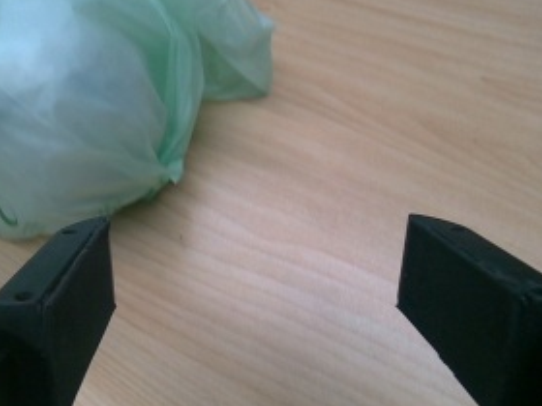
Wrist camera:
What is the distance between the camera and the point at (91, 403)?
Looks like 15.9 centimetres.
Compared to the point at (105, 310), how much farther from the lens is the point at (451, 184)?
Around 14.0 centimetres, I think.
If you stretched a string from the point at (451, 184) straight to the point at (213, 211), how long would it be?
Roughly 12.5 centimetres.
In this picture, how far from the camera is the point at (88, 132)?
Somewhere near 15.1 centimetres.
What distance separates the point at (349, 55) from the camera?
Estimated at 28.9 centimetres.
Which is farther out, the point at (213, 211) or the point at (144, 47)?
The point at (213, 211) sits farther back.
